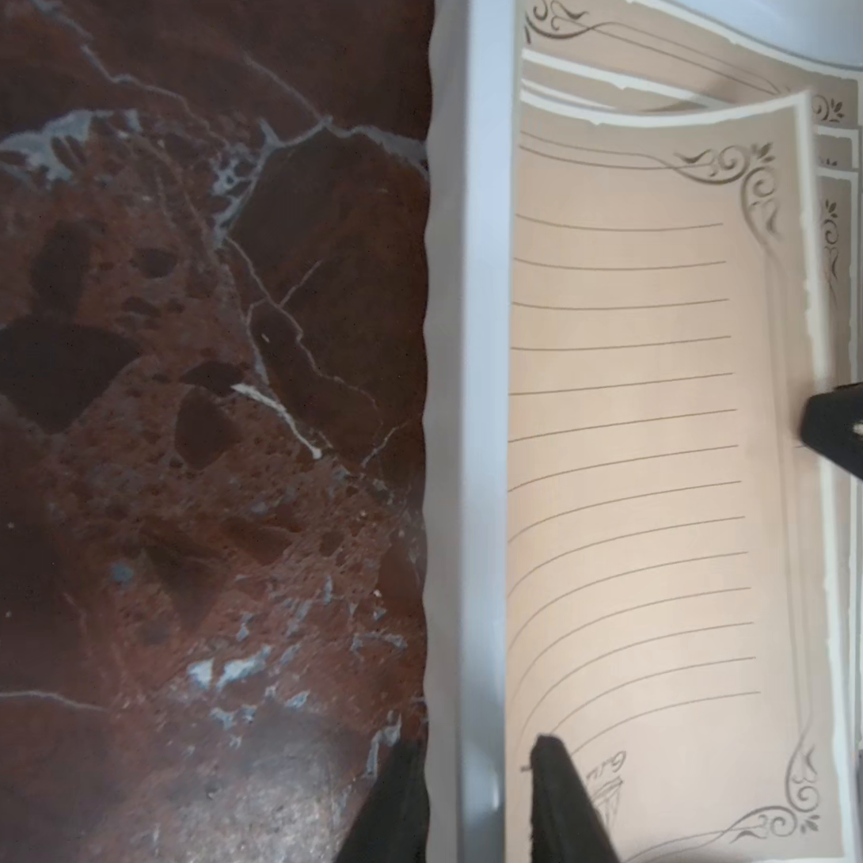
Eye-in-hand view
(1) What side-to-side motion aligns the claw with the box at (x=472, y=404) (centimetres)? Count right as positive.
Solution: -0.1
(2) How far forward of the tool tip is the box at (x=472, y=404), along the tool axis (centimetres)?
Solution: 1.7
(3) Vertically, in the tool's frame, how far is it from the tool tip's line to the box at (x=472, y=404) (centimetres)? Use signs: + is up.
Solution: +5.7
